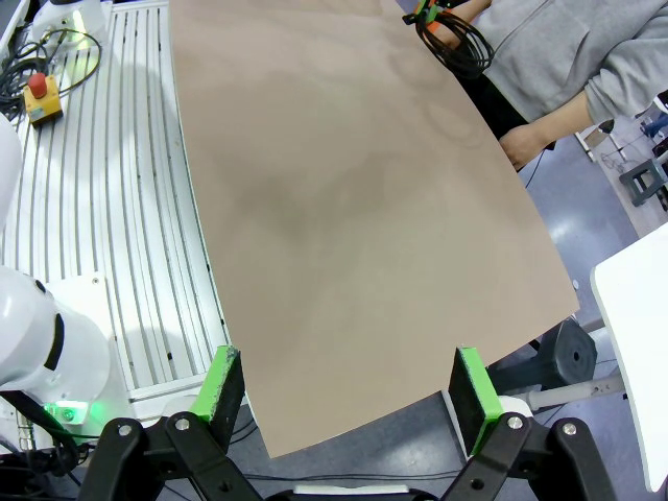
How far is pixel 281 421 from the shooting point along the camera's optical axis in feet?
1.242

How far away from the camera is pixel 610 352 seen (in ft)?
5.752

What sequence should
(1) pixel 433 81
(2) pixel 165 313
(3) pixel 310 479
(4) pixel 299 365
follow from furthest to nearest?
(3) pixel 310 479
(1) pixel 433 81
(2) pixel 165 313
(4) pixel 299 365

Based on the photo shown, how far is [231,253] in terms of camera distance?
0.438 metres

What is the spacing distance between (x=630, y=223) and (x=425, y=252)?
10.538 feet

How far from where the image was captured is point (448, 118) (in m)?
0.685

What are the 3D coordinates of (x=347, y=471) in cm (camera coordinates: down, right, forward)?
(74.2, 3.9, 117.1)

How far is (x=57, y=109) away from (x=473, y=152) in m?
0.819

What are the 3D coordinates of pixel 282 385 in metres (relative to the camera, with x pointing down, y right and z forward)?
(0.140, -0.059, 0.395)

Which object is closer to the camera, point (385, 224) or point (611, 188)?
point (385, 224)

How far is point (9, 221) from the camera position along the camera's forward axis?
0.476 metres

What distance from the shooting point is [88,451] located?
39.8 centimetres

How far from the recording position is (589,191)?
8.133 ft

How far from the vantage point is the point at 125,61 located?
0.683m

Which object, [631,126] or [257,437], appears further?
[631,126]

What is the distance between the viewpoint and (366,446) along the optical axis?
1.228 m

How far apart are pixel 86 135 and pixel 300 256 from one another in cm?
50.8

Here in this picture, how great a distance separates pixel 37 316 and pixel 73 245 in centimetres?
30.5

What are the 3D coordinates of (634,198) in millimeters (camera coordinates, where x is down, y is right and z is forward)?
(-565, 2860, 2788)

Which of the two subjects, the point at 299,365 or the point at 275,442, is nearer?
the point at 275,442

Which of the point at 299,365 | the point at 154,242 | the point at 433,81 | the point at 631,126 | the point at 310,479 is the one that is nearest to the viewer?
the point at 299,365

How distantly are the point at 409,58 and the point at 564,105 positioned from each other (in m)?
0.370

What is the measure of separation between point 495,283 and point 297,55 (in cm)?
52.5
